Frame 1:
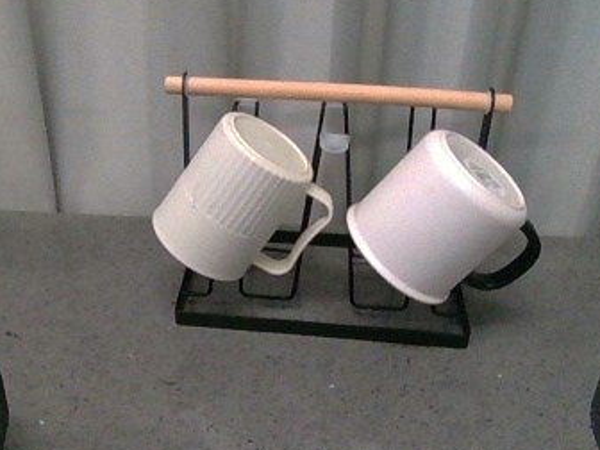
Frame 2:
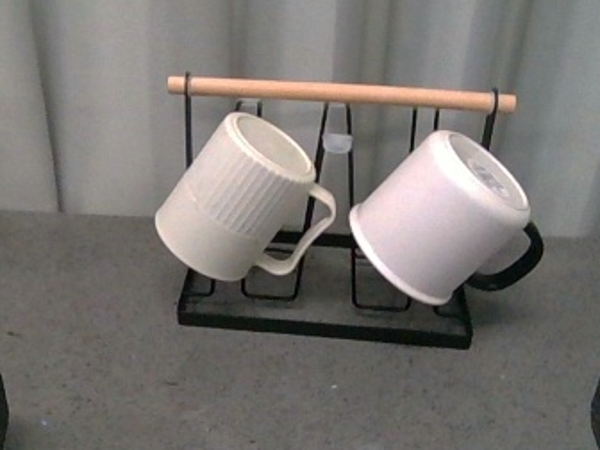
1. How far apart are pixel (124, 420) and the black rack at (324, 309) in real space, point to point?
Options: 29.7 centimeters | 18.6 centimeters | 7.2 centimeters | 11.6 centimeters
18.6 centimeters
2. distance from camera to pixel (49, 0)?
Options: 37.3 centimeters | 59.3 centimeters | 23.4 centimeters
59.3 centimeters
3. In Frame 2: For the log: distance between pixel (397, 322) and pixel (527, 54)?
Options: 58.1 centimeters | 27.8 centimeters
27.8 centimeters
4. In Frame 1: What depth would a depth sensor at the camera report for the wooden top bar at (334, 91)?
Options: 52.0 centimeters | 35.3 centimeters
52.0 centimeters
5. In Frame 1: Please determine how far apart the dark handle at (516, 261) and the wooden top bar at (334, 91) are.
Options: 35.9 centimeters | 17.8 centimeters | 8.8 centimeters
17.8 centimeters
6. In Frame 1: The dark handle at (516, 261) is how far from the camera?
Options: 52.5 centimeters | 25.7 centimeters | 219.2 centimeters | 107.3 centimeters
52.5 centimeters
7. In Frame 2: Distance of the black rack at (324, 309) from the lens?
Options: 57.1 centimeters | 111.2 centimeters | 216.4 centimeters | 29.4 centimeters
57.1 centimeters
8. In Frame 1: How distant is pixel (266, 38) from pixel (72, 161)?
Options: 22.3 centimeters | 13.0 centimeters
22.3 centimeters
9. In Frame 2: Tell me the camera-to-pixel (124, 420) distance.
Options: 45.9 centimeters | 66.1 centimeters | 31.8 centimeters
45.9 centimeters
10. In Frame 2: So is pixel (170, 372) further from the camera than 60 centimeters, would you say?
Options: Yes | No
No
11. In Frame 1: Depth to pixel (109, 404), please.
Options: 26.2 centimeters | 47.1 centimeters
47.1 centimeters
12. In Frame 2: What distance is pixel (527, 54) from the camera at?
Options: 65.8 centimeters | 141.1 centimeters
65.8 centimeters
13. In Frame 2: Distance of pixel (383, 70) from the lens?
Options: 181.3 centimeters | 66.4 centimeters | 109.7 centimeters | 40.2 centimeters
66.4 centimeters
